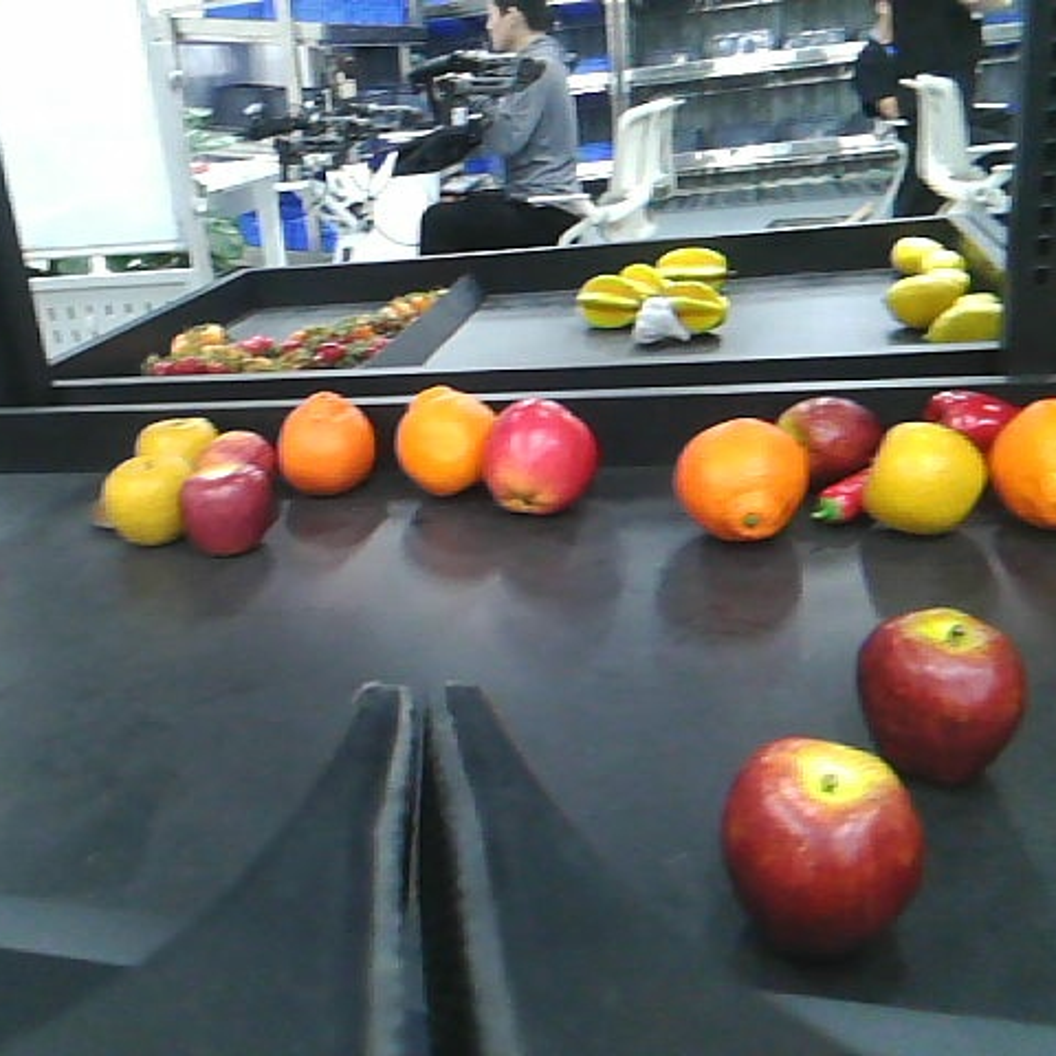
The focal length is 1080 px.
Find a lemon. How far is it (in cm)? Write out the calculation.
Pixel: (929, 474)
Edge pixels: (909, 534), (944, 427)
Apparent span = √((944 - 909)² + (534 - 427)²) = 113 px
True span ≈ 7.9 cm
Depth = focal length × true span / apparent span = 1080 × 7.9 / 113 = 75.5 cm
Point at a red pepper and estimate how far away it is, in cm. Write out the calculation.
Pixel: (841, 500)
Edge pixels: (812, 516), (863, 491)
Apparent span = √((863 - 812)² + (516 - 491)²) = 57 px
True span ≈ 4.3 cm
Depth = focal length × true span / apparent span = 1080 × 4.3 / 57 = 81.5 cm
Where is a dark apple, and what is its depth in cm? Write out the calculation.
Pixel: (821, 826)
Edge pixels: (733, 886), (910, 797)
Apparent span = √((910 - 733)² + (886 - 797)²) = 198 px
True span ≈ 7.5 cm
Depth = focal length × true span / apparent span = 1080 × 7.5 / 198 = 40.9 cm
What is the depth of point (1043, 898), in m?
0.456
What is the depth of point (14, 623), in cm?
81.6
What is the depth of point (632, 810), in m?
0.535
